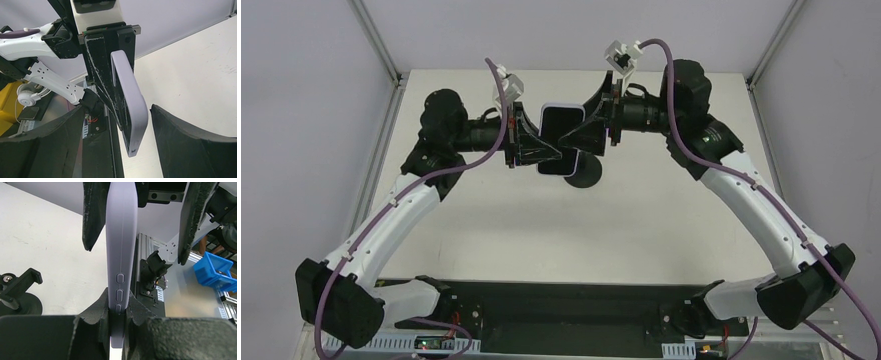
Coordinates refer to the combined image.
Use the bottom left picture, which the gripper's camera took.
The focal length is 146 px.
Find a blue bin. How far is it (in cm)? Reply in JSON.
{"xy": [215, 271], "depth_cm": 70.8}
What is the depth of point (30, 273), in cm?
27.3
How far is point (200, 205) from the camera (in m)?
0.096
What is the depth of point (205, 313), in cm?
68.0
